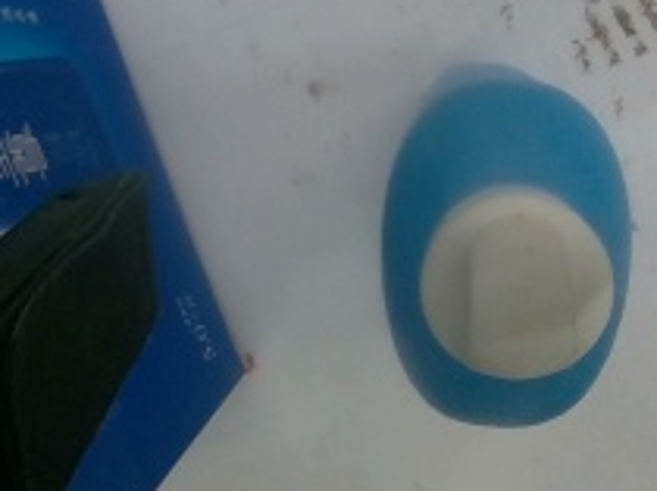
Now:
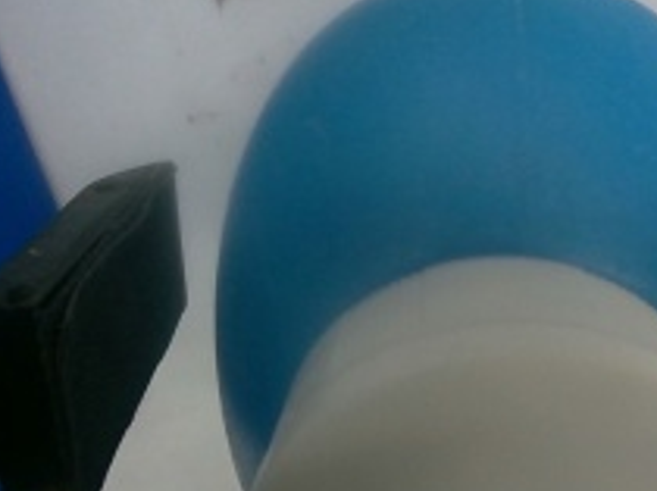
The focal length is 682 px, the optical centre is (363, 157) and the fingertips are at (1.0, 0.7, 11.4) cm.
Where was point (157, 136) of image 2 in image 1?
[273, 195]
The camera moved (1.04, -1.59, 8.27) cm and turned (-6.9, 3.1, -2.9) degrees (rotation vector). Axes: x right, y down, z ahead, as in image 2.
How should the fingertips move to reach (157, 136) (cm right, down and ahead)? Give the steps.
Same point in image 1: (273, 195)
Lens distortion: small
Without the rotation = (273, 195) rotated by (6.9, -3.1, 2.9) degrees = (235, 107)
Disparity in x = 235 - 157 = 78 px
Pixels from centre = 235 - 363 = -128 px
Depth = (focal length × move right - pixels from centre × move ahead) / disparity = (682 × 1.04 - (-128) × 8.27) / 78 = (709.28 - (-1058.56)) / 78 = 1767.84 / 78 = 22.7 cm
Right of the camera = (x - centre x) × depth / focal length = (157 - 363) × 22.7 / 682 = -6.9 cm
Down from the camera = (y - centre y) × depth / focal length = (136 - 157) × 22.7 / 682 = -0.7 cm
Offset = (right, down, depth) - fingertips = (-6.9, -0.7, 22.7) - (1.0, 0.7, 11.4) = (-7.9, -1.4, 11.3) cm
Is that point where the fingertips would close? no
